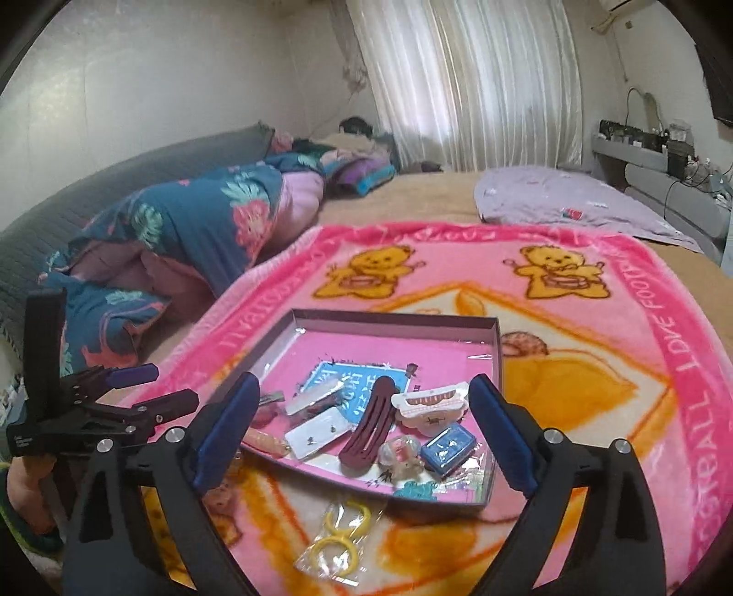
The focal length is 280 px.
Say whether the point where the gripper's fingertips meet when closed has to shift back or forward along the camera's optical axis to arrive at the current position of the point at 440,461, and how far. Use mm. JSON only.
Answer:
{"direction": "forward", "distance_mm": 67}

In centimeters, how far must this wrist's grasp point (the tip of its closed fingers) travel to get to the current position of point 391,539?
15.8

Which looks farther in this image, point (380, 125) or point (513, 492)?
point (380, 125)

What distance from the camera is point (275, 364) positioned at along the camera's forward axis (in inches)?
14.98

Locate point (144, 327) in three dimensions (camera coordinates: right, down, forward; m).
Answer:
(-0.465, 0.054, 0.463)

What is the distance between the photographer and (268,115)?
1992 mm

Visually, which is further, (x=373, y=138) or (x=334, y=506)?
(x=373, y=138)

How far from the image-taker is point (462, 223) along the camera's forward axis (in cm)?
66.4

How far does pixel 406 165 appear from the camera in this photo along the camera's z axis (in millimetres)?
2446

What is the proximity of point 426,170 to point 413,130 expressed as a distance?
510mm

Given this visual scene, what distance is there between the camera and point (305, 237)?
74.3 centimetres

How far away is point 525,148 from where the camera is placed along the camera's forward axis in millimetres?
2002

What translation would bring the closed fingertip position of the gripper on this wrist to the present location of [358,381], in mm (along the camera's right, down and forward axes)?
(-7, 57, 192)

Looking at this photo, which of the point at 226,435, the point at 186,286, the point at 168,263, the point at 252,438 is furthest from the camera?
the point at 186,286

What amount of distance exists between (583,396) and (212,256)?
672 mm

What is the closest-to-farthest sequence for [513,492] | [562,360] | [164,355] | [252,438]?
[513,492] < [252,438] < [562,360] < [164,355]

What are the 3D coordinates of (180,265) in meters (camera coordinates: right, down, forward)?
(-0.401, -0.079, 0.521)

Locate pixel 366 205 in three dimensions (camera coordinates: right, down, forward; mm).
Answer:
(12, -391, 1103)

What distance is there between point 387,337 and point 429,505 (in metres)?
0.243

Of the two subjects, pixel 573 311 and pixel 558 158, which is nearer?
pixel 573 311

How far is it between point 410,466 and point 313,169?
1186 millimetres

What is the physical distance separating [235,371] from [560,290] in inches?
19.73

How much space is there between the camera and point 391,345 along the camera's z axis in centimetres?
36.9

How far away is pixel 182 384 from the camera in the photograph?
0.382 meters

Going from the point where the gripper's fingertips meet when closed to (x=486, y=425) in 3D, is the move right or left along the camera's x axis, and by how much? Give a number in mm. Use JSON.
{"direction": "right", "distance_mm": 47}

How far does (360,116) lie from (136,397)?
9.345 ft

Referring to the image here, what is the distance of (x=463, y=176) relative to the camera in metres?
1.324
